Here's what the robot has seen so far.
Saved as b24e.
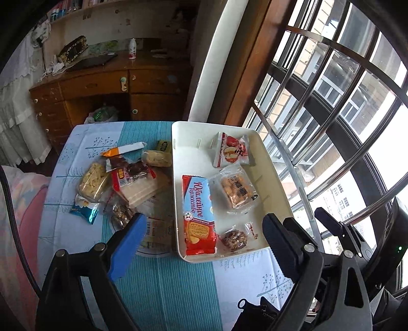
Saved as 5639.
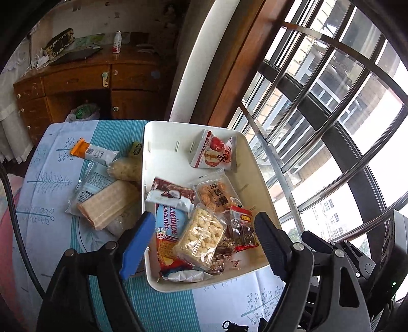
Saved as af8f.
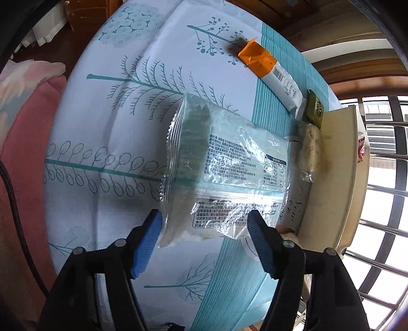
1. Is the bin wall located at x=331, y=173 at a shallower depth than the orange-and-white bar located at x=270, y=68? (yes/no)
No
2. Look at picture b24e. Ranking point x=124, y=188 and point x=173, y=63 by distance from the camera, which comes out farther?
Point x=173, y=63
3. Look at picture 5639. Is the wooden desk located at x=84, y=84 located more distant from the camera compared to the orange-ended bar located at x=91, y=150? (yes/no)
Yes
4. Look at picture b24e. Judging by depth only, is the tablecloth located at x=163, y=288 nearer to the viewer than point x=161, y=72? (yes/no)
Yes
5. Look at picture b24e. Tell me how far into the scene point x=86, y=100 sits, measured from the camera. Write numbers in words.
Ninety-one centimetres
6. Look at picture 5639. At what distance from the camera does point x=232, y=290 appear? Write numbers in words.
Twenty-four centimetres
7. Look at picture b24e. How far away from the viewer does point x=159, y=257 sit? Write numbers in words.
Twenty-seven centimetres
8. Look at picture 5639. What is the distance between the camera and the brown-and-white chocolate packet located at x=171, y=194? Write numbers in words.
Twenty-seven centimetres
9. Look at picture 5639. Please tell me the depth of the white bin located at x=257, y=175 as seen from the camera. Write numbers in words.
Thirty-three centimetres
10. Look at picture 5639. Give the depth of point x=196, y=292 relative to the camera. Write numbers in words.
Twenty-three centimetres
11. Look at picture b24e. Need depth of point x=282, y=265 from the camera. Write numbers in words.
Seven centimetres
